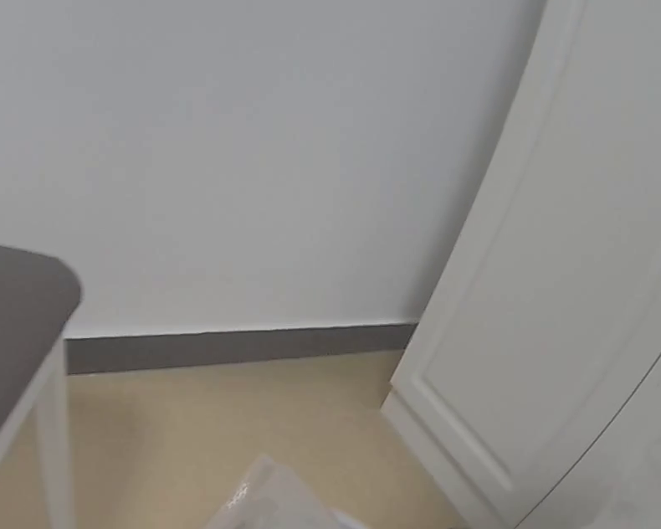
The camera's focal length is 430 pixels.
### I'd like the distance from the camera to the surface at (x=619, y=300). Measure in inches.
22.3 inches.

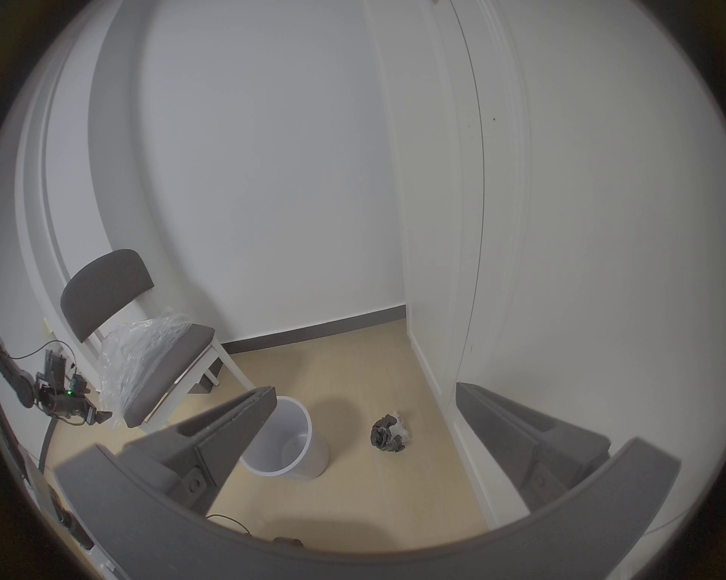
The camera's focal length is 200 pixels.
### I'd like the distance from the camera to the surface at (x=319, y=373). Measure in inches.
33.6 inches.

